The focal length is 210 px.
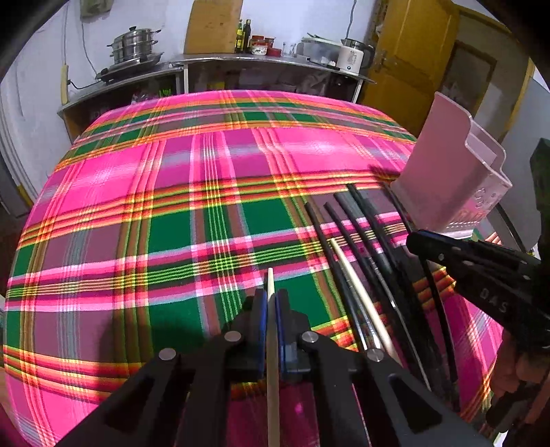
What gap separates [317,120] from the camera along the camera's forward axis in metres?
0.313

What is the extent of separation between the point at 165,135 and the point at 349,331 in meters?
0.300

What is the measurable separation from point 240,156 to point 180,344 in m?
0.190

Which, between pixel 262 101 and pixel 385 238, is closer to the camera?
pixel 385 238

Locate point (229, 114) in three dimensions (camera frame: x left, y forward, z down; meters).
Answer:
(0.067, 0.284, -0.198)

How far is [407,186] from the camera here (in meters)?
0.210

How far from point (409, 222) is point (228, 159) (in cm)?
20.9

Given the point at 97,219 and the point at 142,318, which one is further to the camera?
the point at 97,219

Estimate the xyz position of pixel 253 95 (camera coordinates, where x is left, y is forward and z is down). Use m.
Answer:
(0.041, 0.364, -0.302)

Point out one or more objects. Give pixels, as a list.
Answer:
- yellow door (413, 52)
- pale wooden chopstick (272, 344)
- steel counter (229, 57)
- steamer pot (134, 45)
- white kettle (351, 57)

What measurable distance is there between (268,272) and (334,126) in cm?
29.3

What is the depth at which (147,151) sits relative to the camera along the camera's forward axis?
0.683ft

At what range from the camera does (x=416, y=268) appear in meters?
0.163

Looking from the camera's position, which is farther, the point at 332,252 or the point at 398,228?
the point at 398,228

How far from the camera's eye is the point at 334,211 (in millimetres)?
187

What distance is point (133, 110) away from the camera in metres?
0.301

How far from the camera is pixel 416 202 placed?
0.198 metres

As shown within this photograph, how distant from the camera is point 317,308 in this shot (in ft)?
0.439
